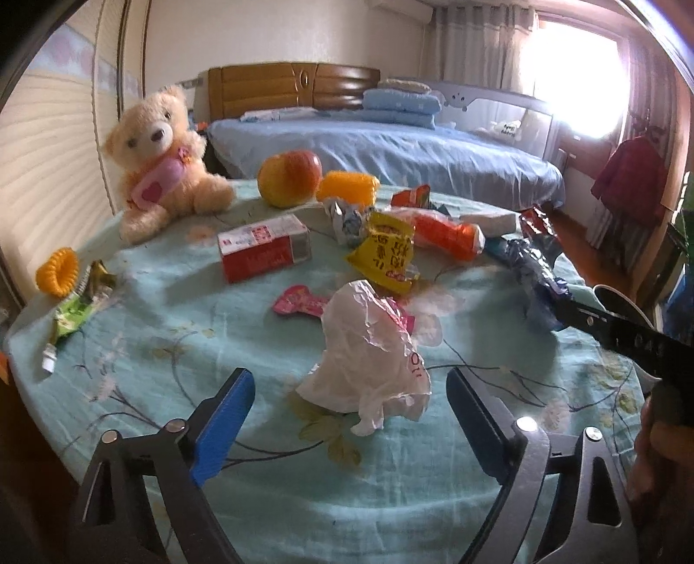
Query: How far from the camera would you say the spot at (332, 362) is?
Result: 13.2 cm
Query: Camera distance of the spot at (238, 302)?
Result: 19.9 cm
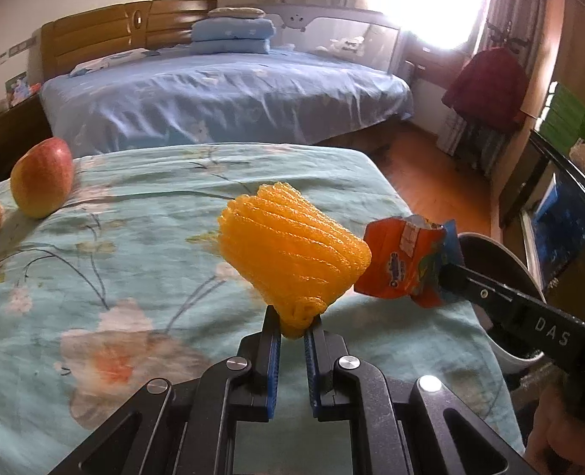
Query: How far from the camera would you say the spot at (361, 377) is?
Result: 6.8 cm
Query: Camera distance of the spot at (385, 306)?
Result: 17.5 cm
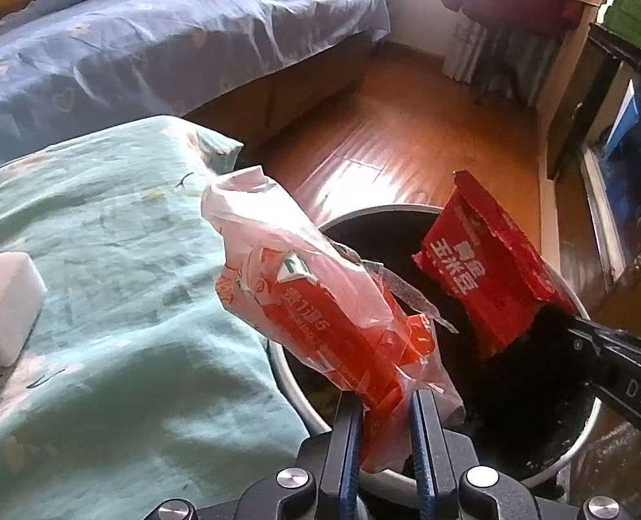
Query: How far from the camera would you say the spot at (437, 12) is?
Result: 192.7 cm
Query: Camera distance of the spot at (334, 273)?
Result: 11.5 cm
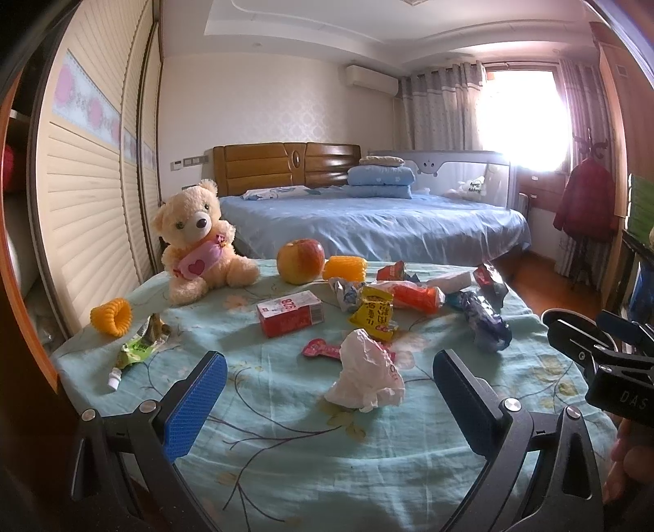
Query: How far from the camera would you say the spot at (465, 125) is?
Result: 213.5 cm
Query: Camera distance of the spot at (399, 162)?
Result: 176.4 cm
